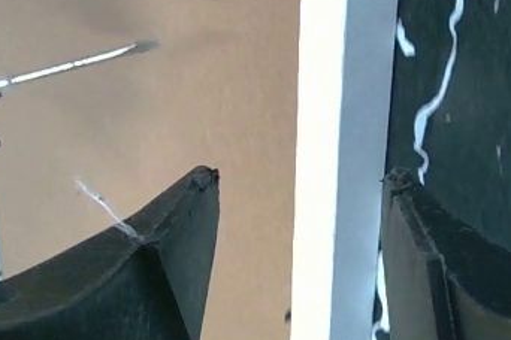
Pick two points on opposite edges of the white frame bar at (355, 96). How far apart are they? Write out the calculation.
Actual span ~ 2.9 cm
Endpoints: (298, 95), (389, 98)
Span in the image = sqrt((389 - 298)**2 + (98 - 95)**2) = 91 px
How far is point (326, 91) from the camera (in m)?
0.197
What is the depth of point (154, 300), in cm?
9.2
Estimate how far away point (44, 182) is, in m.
0.384
